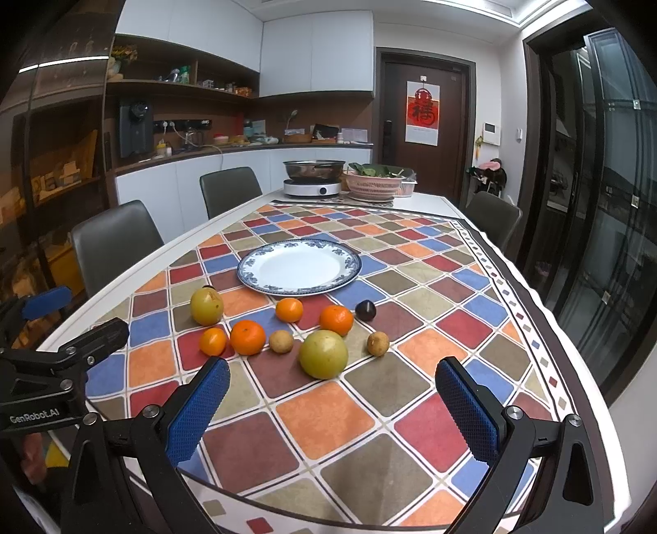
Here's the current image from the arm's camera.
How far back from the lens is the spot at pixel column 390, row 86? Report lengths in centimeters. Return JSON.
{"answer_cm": 190.6}

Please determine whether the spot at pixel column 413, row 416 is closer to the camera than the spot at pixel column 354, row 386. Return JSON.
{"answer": true}

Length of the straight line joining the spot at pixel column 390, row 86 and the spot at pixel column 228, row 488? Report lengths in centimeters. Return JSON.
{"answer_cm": 282.9}

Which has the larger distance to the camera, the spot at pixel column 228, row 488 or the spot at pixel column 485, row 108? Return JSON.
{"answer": "spot at pixel column 485, row 108"}

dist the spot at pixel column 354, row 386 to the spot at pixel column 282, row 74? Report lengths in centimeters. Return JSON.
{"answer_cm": 242.7}

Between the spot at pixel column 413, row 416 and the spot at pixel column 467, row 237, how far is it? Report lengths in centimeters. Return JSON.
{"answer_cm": 60.5}

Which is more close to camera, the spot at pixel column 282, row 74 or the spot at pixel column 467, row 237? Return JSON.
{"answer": "spot at pixel column 467, row 237"}

